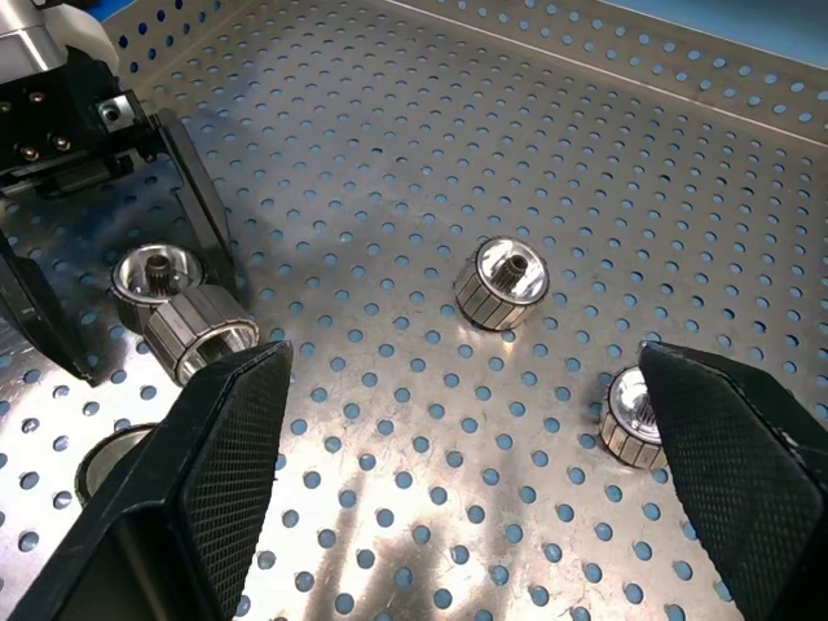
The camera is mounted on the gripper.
For a two-finger grasp, how wide is the metal roller @ column 501, row 283 in cm?
Answer: 3.4 centimetres
What depth would a depth sensor at the camera report for the metal roller @ column 501, row 283 in cm?
Answer: 21.2 centimetres
